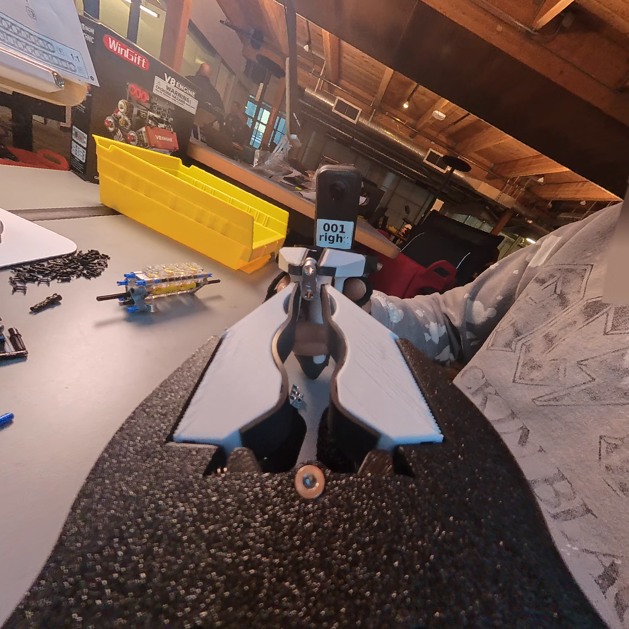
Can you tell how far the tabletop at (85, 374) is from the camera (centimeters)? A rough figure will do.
19 cm
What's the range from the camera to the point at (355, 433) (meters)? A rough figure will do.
0.07 m
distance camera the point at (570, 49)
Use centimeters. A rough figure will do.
286 cm
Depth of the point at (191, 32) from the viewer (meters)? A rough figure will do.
3.82 m
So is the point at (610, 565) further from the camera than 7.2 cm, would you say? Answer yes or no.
Yes
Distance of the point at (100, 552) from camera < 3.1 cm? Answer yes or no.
No
